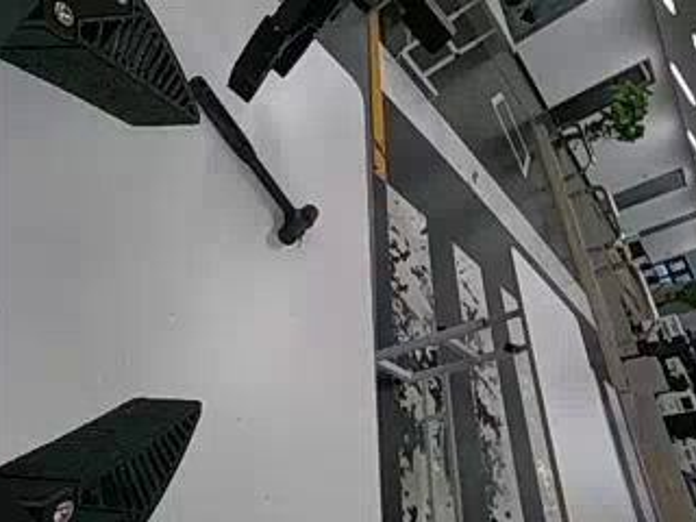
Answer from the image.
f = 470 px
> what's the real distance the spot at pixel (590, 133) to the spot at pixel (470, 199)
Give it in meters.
5.81m
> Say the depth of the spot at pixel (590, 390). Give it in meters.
1.46m
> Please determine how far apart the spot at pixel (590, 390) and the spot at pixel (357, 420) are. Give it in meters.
1.22m
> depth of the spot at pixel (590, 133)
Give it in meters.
8.10m
